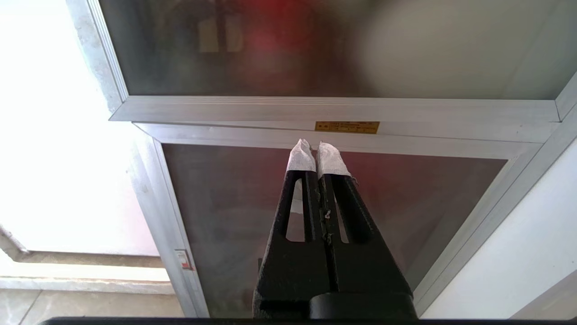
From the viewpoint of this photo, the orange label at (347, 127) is 15.6 inches away.
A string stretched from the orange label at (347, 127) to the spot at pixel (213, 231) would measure 13.2 inches.
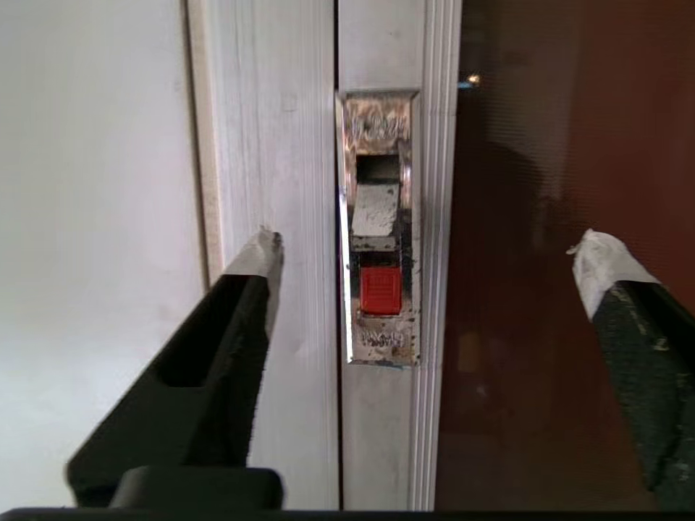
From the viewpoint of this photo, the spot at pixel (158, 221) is 14.1 inches away.
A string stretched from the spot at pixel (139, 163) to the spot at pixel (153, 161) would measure 0.5 inches.
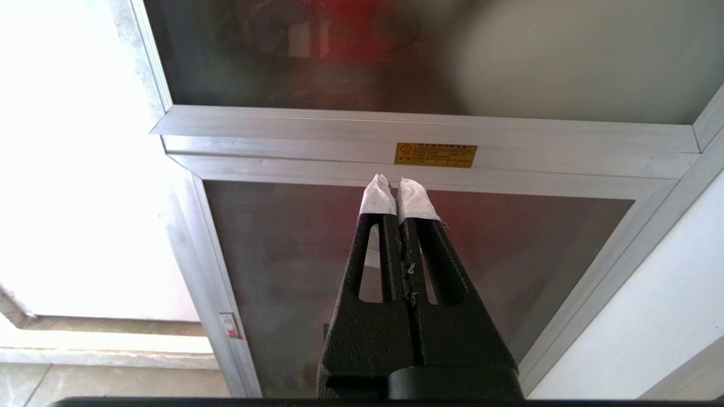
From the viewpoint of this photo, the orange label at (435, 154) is 15.5 inches away.
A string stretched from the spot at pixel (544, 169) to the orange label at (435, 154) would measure 4.9 inches.
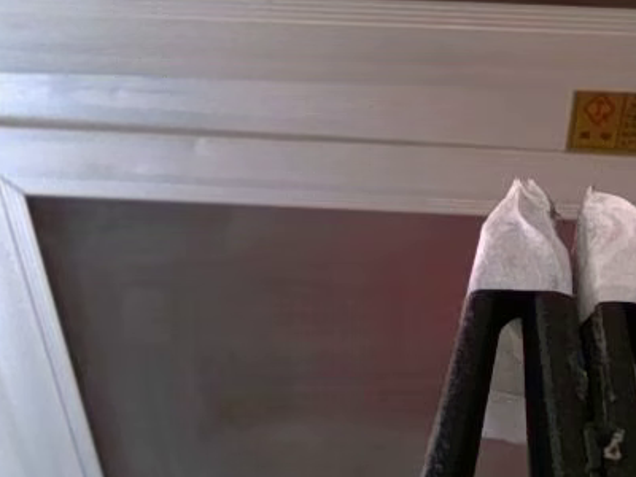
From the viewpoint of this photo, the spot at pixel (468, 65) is 14.8 inches away.
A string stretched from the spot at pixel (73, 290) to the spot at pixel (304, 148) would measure 5.6 inches.
